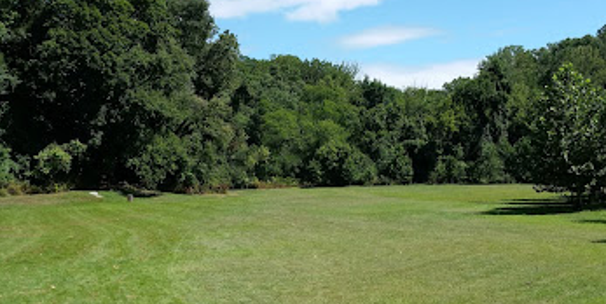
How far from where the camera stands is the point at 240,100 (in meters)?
73.8

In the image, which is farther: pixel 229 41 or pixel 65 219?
pixel 229 41

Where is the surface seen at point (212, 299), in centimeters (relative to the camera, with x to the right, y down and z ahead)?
(-188, 307, 1302)

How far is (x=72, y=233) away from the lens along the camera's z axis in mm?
24124

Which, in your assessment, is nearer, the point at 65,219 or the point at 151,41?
the point at 65,219

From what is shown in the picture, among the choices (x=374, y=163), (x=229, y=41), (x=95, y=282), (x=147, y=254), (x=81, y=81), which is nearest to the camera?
(x=95, y=282)

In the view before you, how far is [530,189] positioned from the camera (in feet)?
203

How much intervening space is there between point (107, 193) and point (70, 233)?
23.9 meters

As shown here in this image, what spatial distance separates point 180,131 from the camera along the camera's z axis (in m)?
53.7

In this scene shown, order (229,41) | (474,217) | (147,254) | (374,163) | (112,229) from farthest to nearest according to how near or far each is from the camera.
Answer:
(374,163) → (229,41) → (474,217) → (112,229) → (147,254)

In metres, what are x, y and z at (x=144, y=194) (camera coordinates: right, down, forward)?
(-12.67, 3.36, 49.53)

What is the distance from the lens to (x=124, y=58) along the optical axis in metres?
46.7

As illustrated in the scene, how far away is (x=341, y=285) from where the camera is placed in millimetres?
13968

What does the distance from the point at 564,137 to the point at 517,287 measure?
21553mm

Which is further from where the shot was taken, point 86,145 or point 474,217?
point 86,145

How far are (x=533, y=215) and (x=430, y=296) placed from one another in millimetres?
21221

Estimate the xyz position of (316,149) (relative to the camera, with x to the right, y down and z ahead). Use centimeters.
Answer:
(179, -38, 7559)

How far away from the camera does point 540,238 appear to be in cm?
2090

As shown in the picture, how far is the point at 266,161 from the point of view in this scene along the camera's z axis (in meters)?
72.9

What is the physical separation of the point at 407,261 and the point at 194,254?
682 cm

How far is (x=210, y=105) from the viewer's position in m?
54.4

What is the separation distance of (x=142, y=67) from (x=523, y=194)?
34.5 m

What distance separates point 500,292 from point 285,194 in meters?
44.9
